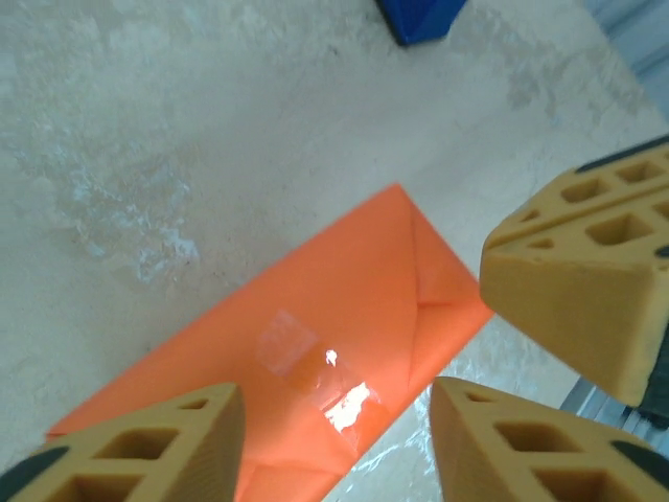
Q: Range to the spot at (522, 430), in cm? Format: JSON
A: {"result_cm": 7}
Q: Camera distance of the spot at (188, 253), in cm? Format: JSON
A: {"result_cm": 28}
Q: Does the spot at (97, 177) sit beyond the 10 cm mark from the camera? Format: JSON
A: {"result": true}
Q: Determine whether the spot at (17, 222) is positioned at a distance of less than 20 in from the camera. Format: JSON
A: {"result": true}
